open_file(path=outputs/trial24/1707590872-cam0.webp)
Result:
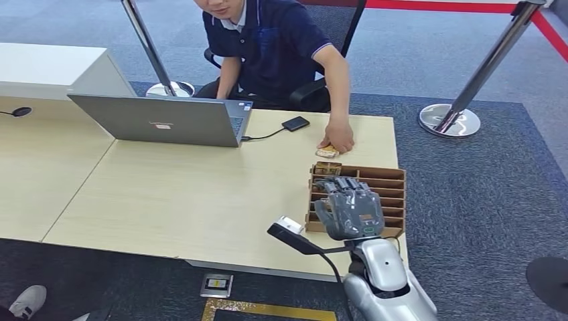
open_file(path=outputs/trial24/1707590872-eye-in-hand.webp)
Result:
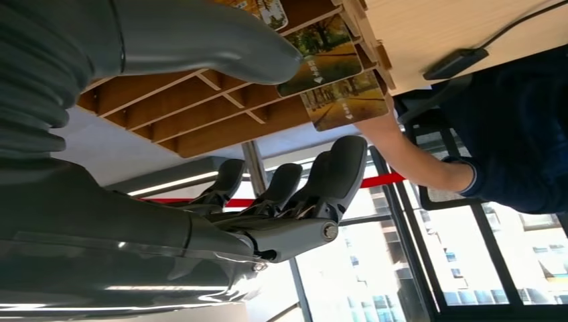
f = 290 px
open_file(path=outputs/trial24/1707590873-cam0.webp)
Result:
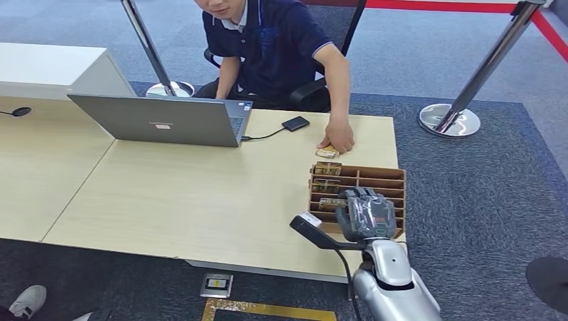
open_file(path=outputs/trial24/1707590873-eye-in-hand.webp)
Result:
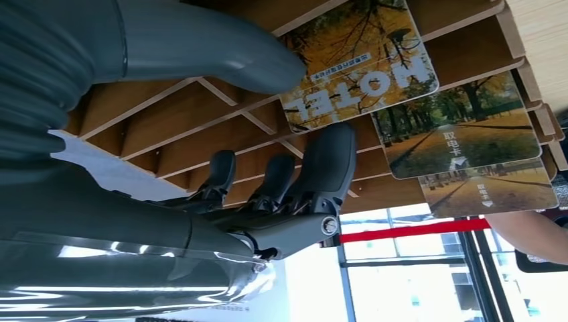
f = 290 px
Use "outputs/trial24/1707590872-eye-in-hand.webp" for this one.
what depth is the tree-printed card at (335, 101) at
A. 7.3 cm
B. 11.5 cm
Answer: B. 11.5 cm
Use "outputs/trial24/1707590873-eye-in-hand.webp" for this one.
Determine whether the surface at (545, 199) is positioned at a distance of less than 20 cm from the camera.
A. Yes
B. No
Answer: A. Yes
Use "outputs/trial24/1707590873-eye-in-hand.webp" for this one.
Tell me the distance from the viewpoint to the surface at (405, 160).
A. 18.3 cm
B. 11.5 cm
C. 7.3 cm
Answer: C. 7.3 cm
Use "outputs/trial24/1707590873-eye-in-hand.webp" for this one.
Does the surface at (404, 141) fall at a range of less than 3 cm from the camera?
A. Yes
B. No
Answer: B. No
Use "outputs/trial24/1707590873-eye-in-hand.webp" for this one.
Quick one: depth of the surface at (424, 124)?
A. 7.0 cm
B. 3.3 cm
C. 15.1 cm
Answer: A. 7.0 cm
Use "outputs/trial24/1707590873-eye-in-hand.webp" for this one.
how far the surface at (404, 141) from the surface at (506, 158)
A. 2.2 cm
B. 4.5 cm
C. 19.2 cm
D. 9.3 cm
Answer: A. 2.2 cm
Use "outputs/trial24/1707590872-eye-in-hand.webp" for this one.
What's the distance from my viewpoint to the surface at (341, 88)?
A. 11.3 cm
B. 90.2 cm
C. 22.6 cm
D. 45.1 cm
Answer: A. 11.3 cm
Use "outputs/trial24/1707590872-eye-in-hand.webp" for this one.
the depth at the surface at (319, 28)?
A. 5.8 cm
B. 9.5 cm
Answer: B. 9.5 cm
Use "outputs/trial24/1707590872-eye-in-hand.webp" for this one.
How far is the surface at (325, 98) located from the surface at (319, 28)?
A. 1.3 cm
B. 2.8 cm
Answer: B. 2.8 cm
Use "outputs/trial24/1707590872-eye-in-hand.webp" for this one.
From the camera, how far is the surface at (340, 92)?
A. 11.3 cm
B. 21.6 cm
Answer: A. 11.3 cm
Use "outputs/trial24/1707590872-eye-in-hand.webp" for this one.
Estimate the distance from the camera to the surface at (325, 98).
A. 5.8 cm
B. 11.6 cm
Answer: B. 11.6 cm
